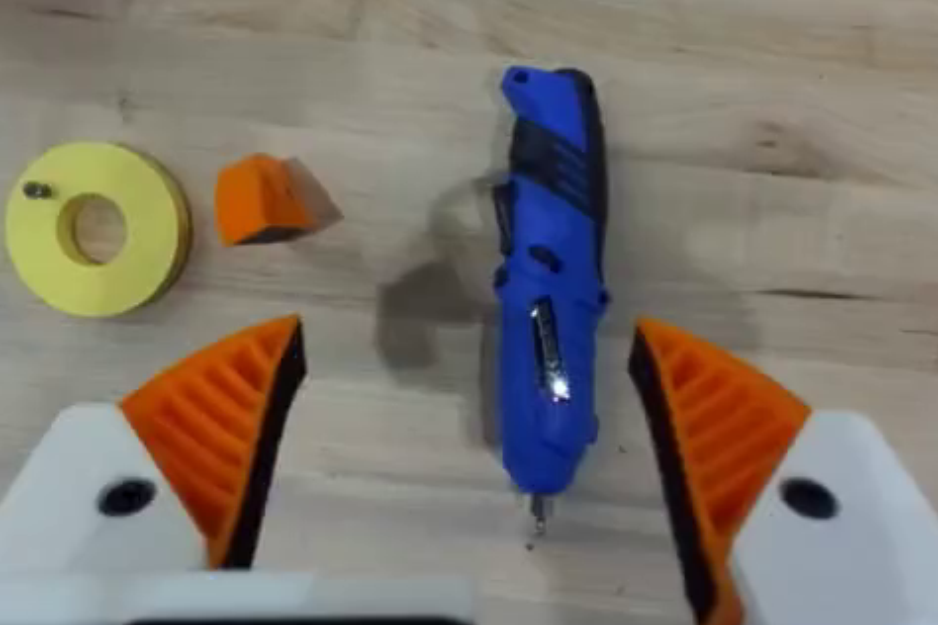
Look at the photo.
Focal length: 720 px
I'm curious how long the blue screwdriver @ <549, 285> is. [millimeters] 202 mm.
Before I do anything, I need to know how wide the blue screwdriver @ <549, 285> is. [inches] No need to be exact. 2 in.
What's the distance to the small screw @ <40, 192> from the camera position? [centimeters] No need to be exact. 36 cm.
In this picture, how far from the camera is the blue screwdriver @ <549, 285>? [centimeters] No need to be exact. 34 cm.
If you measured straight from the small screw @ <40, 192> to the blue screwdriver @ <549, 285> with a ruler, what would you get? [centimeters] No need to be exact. 26 cm.
